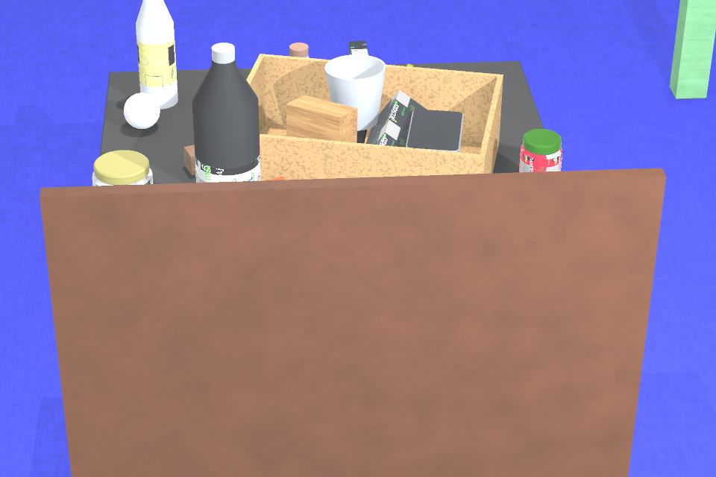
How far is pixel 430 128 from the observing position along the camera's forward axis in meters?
2.381

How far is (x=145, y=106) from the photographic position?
8.318 ft

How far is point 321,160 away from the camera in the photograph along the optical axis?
7.574 feet

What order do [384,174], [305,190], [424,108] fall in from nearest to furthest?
[305,190] < [384,174] < [424,108]

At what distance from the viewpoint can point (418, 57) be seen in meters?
4.479

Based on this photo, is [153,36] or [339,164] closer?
[339,164]

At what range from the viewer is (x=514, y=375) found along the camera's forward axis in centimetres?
202.5

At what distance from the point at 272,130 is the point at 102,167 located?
37.9 centimetres

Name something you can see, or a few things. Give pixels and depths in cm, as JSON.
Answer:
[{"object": "ball", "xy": [142, 110], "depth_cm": 253.4}, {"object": "phone", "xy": [435, 130], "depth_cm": 237.3}]

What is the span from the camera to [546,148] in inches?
91.61

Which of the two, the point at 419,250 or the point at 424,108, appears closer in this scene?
the point at 419,250

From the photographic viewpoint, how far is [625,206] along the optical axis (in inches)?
74.92

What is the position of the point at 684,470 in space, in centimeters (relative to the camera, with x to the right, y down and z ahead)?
(60.7, 43.2, 302.2)

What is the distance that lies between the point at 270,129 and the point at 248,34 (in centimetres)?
207.0

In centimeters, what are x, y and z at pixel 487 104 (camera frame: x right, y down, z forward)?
(19.9, -20.6, 249.9)

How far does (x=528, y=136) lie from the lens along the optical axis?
234.9cm

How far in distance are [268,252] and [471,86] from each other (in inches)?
27.40

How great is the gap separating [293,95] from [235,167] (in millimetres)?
415
